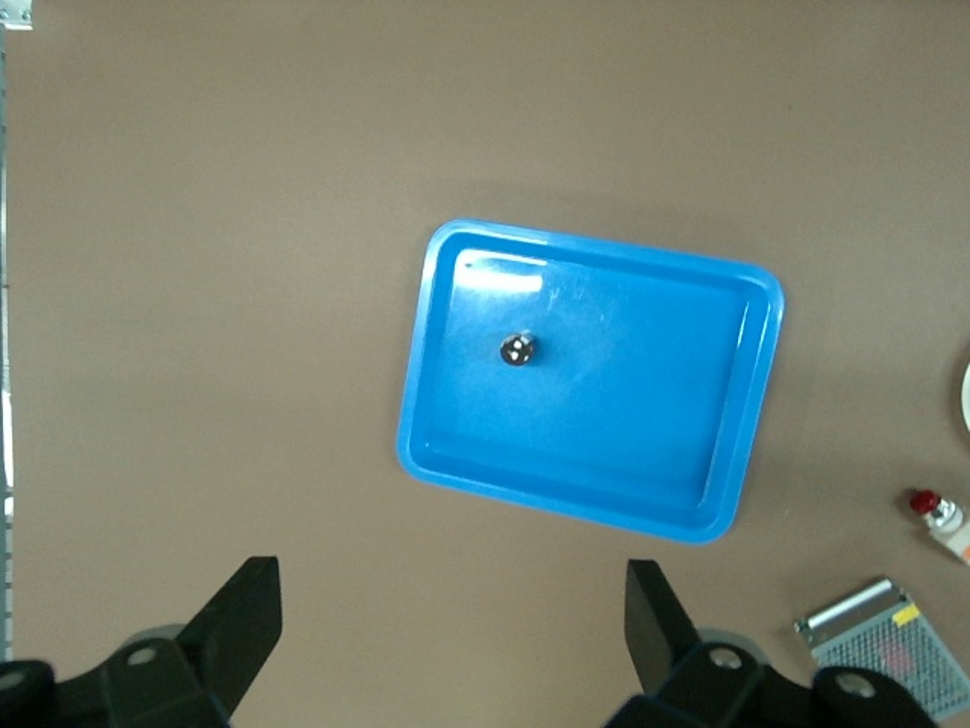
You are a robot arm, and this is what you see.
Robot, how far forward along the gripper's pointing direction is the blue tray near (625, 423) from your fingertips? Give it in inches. Around 16.5 in to go.
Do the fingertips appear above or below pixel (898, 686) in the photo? The fingertips appear above pixel (898, 686) in the photo.
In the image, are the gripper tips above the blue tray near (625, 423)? No.
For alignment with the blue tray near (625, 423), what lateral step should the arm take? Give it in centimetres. 14.4 cm right or so.
